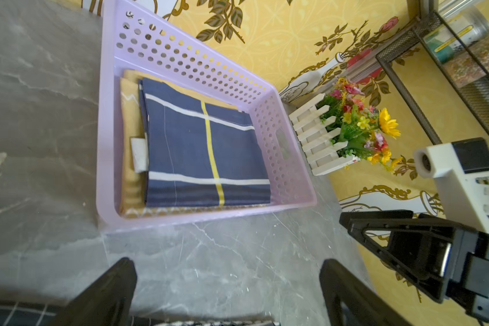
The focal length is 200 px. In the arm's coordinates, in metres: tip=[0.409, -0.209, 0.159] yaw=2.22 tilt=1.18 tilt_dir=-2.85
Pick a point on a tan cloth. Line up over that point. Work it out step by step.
Tan cloth: at (130, 115)
Spot straight below the gripper: (125, 283)
Error right in the picture ~ -0.046 m, ignoring height (the point only appears right of the landing spot because of the viewpoint)
Error up in the picture ~ 0.164 m
Picture right, in the arm's axes = (cos(yaw), sin(yaw)) = (cos(2.22), sin(2.22)) = (-0.605, 0.797)
Picture up, in the arm's axes = (-sin(yaw), cos(yaw)) = (-0.797, -0.605)
Move = error right * picture right + error up * picture up = -0.046 * (-0.605, 0.797) + 0.164 * (-0.797, -0.605) = (-0.103, -0.136) m
New position = tip + move = (0.409, -0.209) + (-0.103, -0.136) = (0.306, -0.345) m
Length of the move = sqrt((-0.103)**2 + (-0.136)**2) = 0.171 m
Lined up before the move (within 0.02 m)? 0.171 >= 0.02, so no
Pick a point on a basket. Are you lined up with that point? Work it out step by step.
Basket: at (107, 140)
Spot straight below the gripper: (125, 283)
Error right in the picture ~ -0.062 m
Error up in the picture ~ 0.087 m
Picture right, in the arm's axes = (cos(yaw), sin(yaw)) = (cos(2.22), sin(2.22)) = (-0.605, 0.797)
Picture up, in the arm's axes = (-sin(yaw), cos(yaw)) = (-0.797, -0.605)
Move = error right * picture right + error up * picture up = -0.062 * (-0.605, 0.797) + 0.087 * (-0.797, -0.605) = (-0.032, -0.102) m
New position = tip + move = (0.409, -0.209) + (-0.032, -0.102) = (0.377, -0.311) m
Length of the move = sqrt((-0.032)**2 + (-0.102)**2) = 0.107 m
Lined up (within 0.02 m)? 0.107 >= 0.02, so no
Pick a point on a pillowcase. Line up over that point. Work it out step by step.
Pillowcase: at (200, 146)
Spot straight below the gripper: (125, 283)
Error right in the picture ~ 0.054 m
Error up in the picture ~ 0.164 m
Picture right, in the arm's axes = (cos(yaw), sin(yaw)) = (cos(2.22), sin(2.22)) = (-0.605, 0.797)
Picture up, in the arm's axes = (-sin(yaw), cos(yaw)) = (-0.797, -0.605)
Move = error right * picture right + error up * picture up = 0.054 * (-0.605, 0.797) + 0.164 * (-0.797, -0.605) = (-0.163, -0.056) m
New position = tip + move = (0.409, -0.209) + (-0.163, -0.056) = (0.246, -0.265) m
Length of the move = sqrt((-0.163)**2 + (-0.056)**2) = 0.172 m
Lined up before the move (within 0.02 m)? 0.172 >= 0.02, so no
